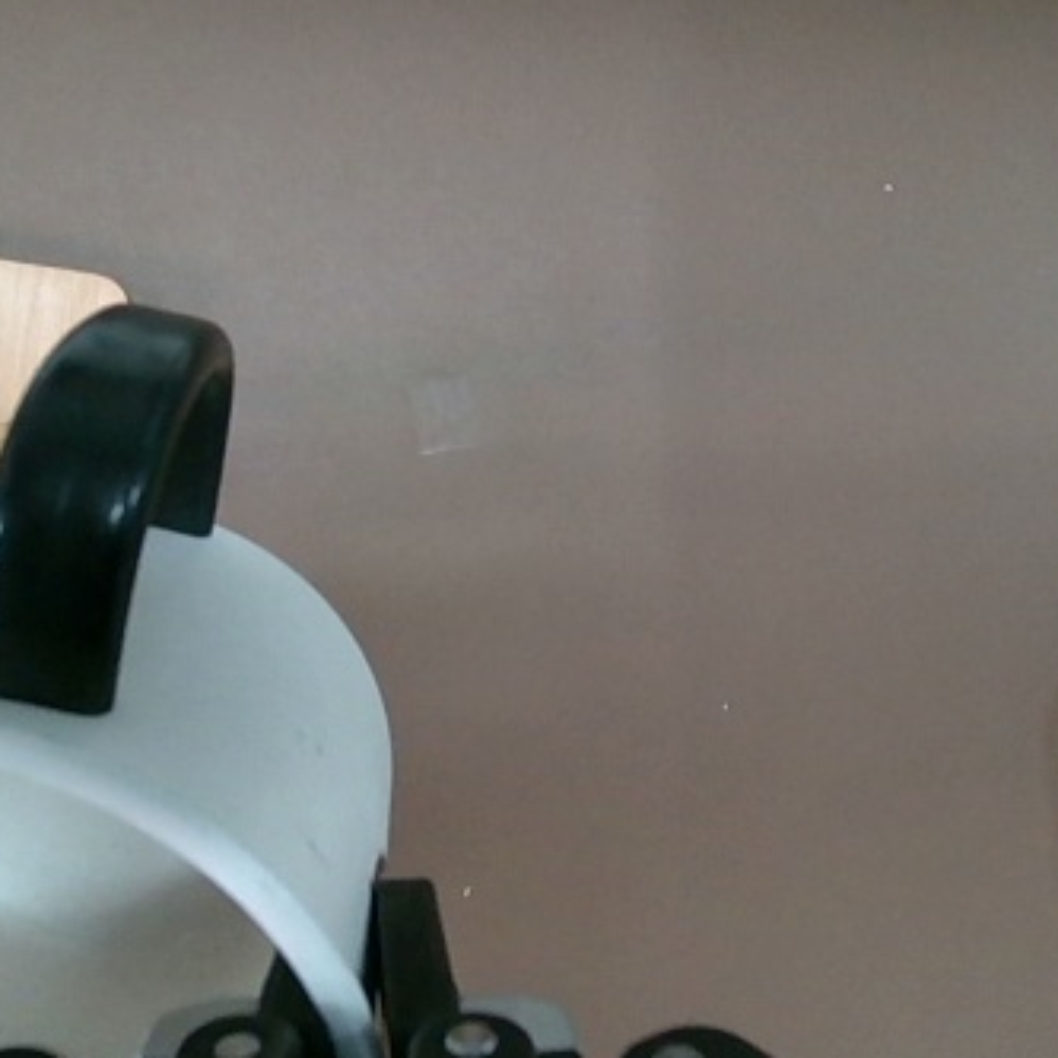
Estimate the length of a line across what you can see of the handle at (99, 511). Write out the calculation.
Actual size ~ 4.6 cm
Endpoints: (51, 705), (150, 311)
Size in pixels = sqrt((150 - 51)**2 + (705 - 311)**2) = 406 px
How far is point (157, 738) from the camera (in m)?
0.13
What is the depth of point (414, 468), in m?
0.49
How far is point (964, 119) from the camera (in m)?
0.53
